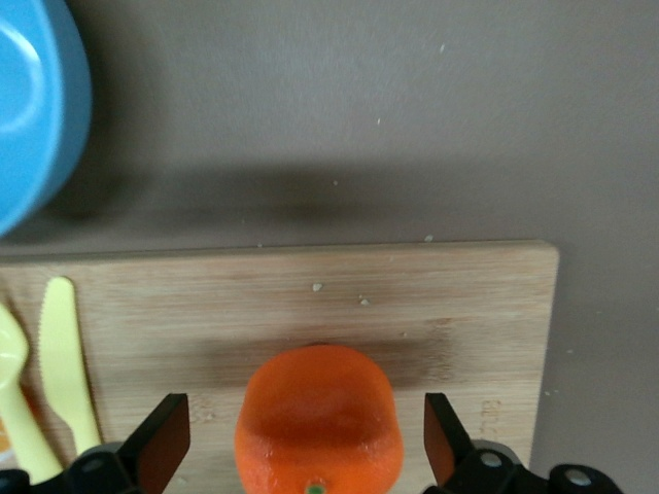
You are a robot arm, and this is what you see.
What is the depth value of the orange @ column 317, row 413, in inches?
approximately 6.1in
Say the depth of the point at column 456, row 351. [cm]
approximately 20.2cm
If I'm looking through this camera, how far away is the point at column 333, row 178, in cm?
approximately 18.9cm
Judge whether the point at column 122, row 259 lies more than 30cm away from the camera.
no
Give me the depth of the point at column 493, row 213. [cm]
approximately 19.6cm
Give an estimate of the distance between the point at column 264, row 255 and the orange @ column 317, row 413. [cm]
approximately 7.4cm
